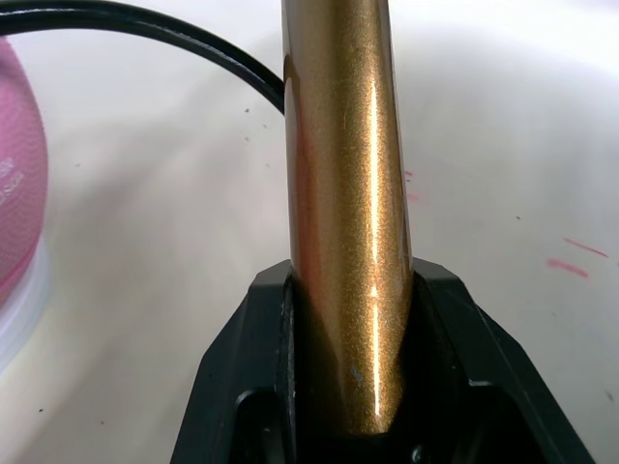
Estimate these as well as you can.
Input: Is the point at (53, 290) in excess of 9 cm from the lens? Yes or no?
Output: yes
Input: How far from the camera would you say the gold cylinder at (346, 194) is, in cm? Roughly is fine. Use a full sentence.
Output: Along the camera's viewing axis, the gold cylinder at (346, 194) is 7 cm out.
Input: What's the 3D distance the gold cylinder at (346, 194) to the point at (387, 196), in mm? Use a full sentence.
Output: The 3D distance between the gold cylinder at (346, 194) and the point at (387, 196) comes to 8 mm.
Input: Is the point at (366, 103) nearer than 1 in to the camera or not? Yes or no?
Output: no
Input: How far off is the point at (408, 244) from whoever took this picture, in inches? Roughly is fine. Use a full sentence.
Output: Seen from the camera, the point at (408, 244) lies at a depth of 3 in.
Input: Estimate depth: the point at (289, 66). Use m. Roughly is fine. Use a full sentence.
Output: The estimated depth of the point at (289, 66) from the camera is 0.09 m.
